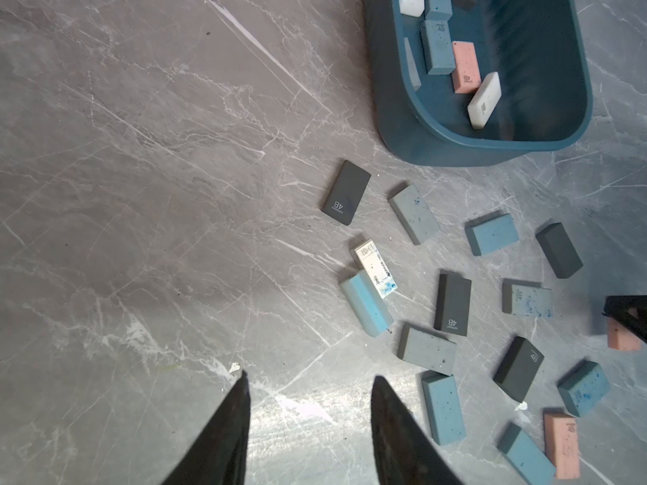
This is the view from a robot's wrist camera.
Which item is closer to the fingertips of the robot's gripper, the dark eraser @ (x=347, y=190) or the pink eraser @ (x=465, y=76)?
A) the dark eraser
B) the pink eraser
A
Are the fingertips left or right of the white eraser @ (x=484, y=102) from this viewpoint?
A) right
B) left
B
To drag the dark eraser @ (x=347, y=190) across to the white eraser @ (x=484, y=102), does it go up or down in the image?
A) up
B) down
A
